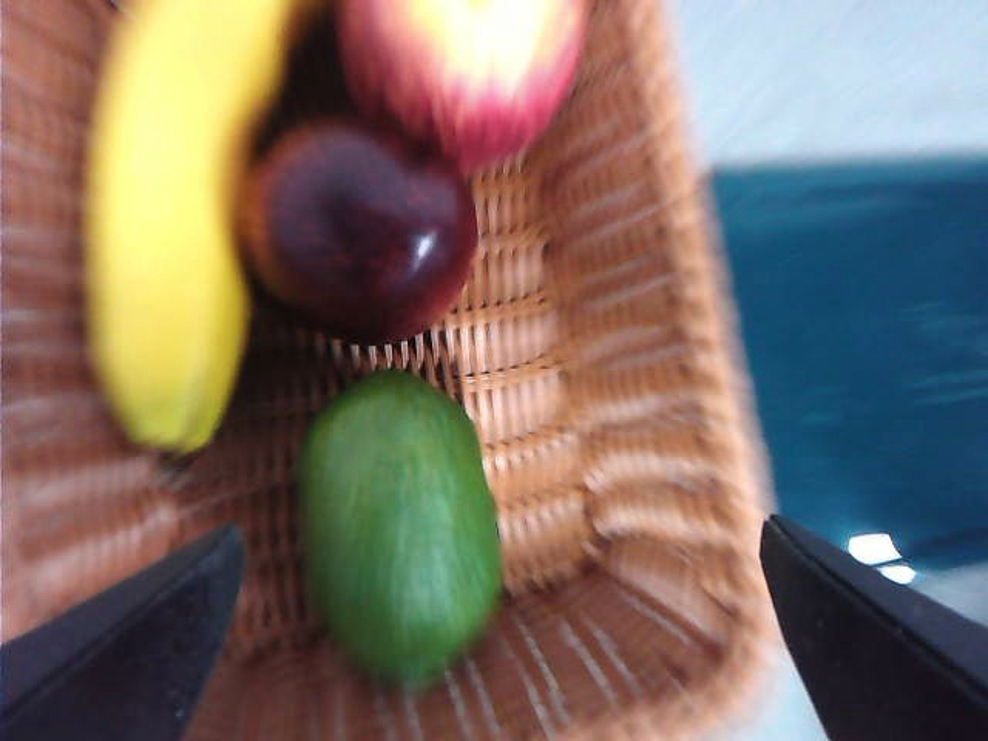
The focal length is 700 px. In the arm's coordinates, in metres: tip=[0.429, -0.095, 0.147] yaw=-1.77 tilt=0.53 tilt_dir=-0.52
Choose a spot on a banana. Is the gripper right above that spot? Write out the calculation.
Banana: pixel (193, 70)
Spot straight below the gripper: (469, 520)
Offset right in the image ≈ -0.075 m
Offset up in the image ≈ 0.122 m
Image right, in the arm's axes = (cos(yaw), sin(yaw)) = (cos(-1.77), sin(-1.77)) = (-0.198, -0.980)
Image up, in the arm's axes = (-sin(yaw), cos(yaw)) = (0.980, -0.198)
Move = offset right × image right + offset up × image up = -0.075 × (-0.198, -0.980) + 0.122 × (0.980, -0.198) = (0.134, 0.049) m
New position = tip + move = (0.429, -0.095) + (0.134, 0.049) = (0.563, -0.046) m
Length of the move = √(0.134² + 0.049²) = 0.143 m
Lined up (within 0.02 m)? 0.143 ≥ 0.02, so no
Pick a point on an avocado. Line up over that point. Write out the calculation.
Avocado: pixel (399, 516)
Spot straight below the gripper: (469, 520)
Offset right in the image ≈ -0.018 m
Offset up in the image ≈ 0.002 m
Image right, in the arm's axes = (cos(yaw), sin(yaw)) = (cos(-1.77), sin(-1.77)) = (-0.198, -0.980)
Image up, in the arm's axes = (-sin(yaw), cos(yaw)) = (0.980, -0.198)
Move = offset right × image right + offset up × image up = -0.018 × (-0.198, -0.980) + 0.002 × (0.980, -0.198) = (0.006, 0.017) m
New position = tip + move = (0.429, -0.095) + (0.006, 0.017) = (0.435, -0.078) m
Length of the move = √(0.006² + 0.017²) = 0.018 m
Lined up already (within 0.02 m)? 0.018 < 0.02, so yes
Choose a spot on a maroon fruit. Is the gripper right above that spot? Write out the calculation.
Maroon fruit: pixel (362, 223)
Spot straight below the gripper: (469, 520)
Offset right in the image ≈ -0.028 m
Offset up in the image ≈ 0.075 m
Image right, in the arm's axes = (cos(yaw), sin(yaw)) = (cos(-1.77), sin(-1.77)) = (-0.198, -0.980)
Image up, in the arm's axes = (-sin(yaw), cos(yaw)) = (0.980, -0.198)
Move = offset right × image right + offset up × image up = -0.028 × (-0.198, -0.980) + 0.075 × (0.980, -0.198) = (0.079, 0.013) m
New position = tip + move = (0.429, -0.095) + (0.079, 0.013) = (0.508, -0.082) m
Length of the move = √(0.079² + 0.013²) = 0.080 m
Lined up (within 0.02 m)? 0.080 ≥ 0.02, so no
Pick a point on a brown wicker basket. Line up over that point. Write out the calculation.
Brown wicker basket: pixel (588, 355)
Spot straight below the gripper: (469, 520)
Offset right in the image ≈ 0.048 m
Offset up in the image ≈ 0.052 m
Image right, in the arm's axes = (cos(yaw), sin(yaw)) = (cos(-1.77), sin(-1.77)) = (-0.198, -0.980)
Image up, in the arm's axes = (-sin(yaw), cos(yaw)) = (0.980, -0.198)
Move = offset right × image right + offset up × image up = 0.048 × (-0.198, -0.980) + 0.052 × (0.980, -0.198) = (0.041, -0.057) m
New position = tip + move = (0.429, -0.095) + (0.041, -0.057) = (0.470, -0.152) m
Length of the move = √(0.041² + (-0.057)²) = 0.070 m
Lined up already (within 0.02 m)? 0.070 ≥ 0.02, so no
